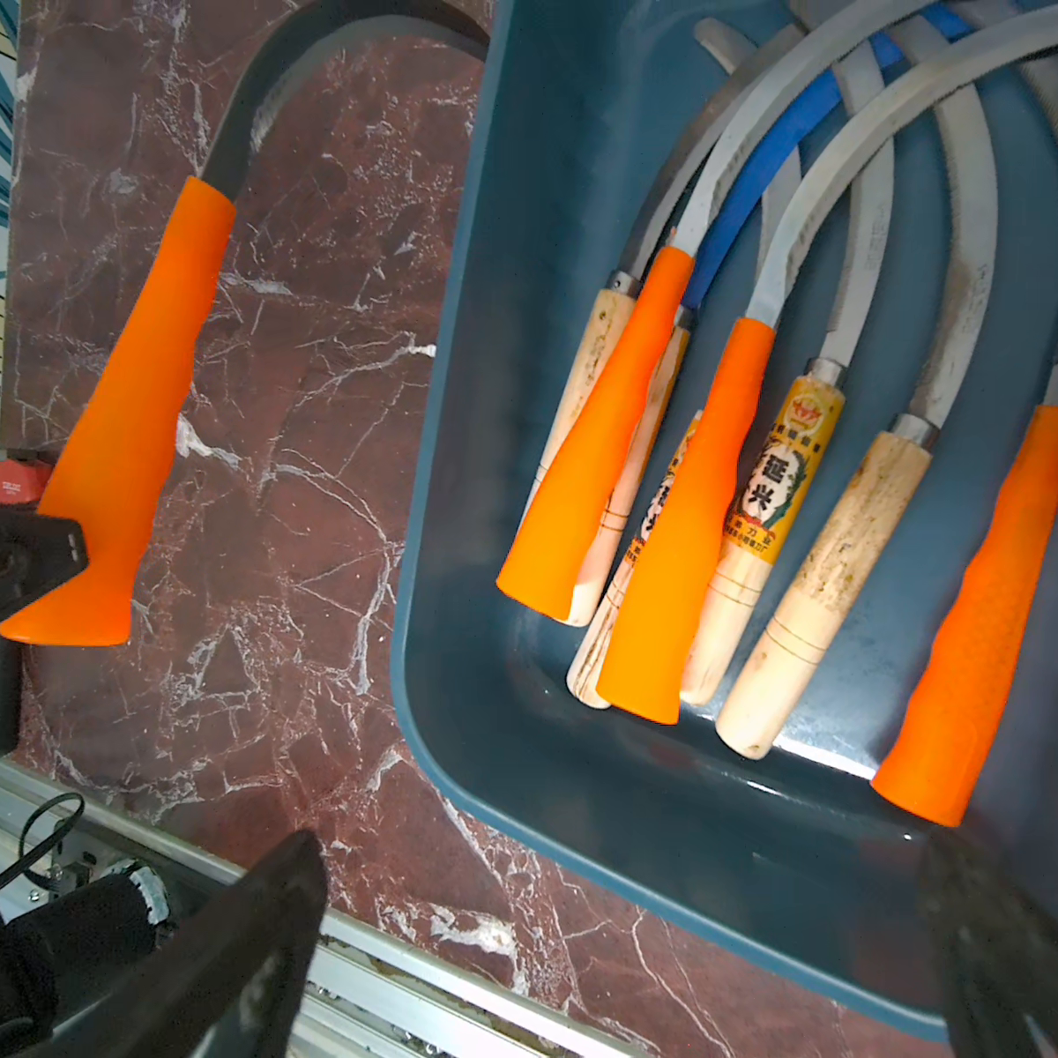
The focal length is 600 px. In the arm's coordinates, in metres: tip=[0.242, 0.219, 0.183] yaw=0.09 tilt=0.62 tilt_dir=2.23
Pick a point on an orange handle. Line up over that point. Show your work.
Orange handle: pixel (927, 773)
Where the gripper would land: (754, 682)
Error right in the picture ≈ 0.060 m
Error up in the picture ≈ -0.026 m
Picture right, in the arm's axes = (cos(yaw), sin(yaw)) = (cos(0.09), sin(0.09)) = (0.996, 0.090)
Picture up, in the arm's axes = (-sin(yaw), cos(yaw)) = (-0.090, 0.996)
Move = error right · picture right + error up · picture up = 0.060 · (0.996, 0.090) + (-0.026) · (-0.090, 0.996) = (0.062, -0.020) m
New position = tip + move = (0.242, 0.219) + (0.062, -0.020) = (0.304, 0.199) m
Length of the move = √(0.062² + (-0.020)²) = 0.065 m
Lined up before moving (within 0.02 m)? 0.065 ≥ 0.02, so no
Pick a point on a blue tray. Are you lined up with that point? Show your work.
Blue tray: pixel (769, 853)
Where the gripper would land: (754, 682)
Error right in the picture ≈ 0.006 m
Error up in the picture ≈ -0.059 m
Picture right, in the arm's axes = (cos(yaw), sin(yaw)) = (cos(0.09), sin(0.09)) = (0.996, 0.090)
Picture up, in the arm's axes = (-sin(yaw), cos(yaw)) = (-0.090, 0.996)
Move = error right · picture right + error up · picture up = 0.006 · (0.996, 0.090) + (-0.059) · (-0.090, 0.996) = (0.011, -0.058) m
New position = tip + move = (0.242, 0.219) + (0.011, -0.058) = (0.253, 0.161) m
Length of the move = √(0.011² + (-0.058)²) = 0.059 m
Lined up (within 0.02 m)? 0.059 ≥ 0.02, so no
